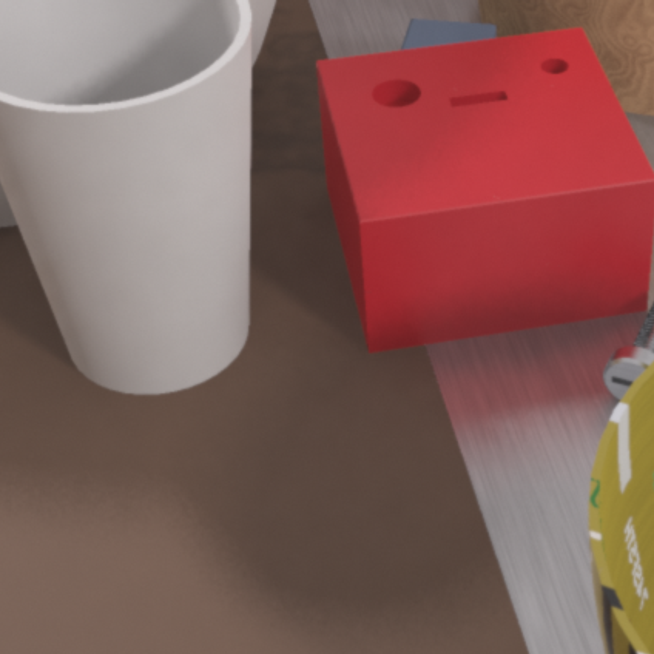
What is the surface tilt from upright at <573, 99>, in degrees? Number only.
90
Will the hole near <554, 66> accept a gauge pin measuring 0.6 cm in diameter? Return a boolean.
True
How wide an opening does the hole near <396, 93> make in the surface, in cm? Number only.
1.6
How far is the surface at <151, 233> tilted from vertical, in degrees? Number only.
6
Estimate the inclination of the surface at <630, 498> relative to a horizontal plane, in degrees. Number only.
81
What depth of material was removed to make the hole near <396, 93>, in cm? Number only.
0.8
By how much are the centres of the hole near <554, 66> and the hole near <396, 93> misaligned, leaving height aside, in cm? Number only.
5.4
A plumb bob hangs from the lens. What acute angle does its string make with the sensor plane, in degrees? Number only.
42
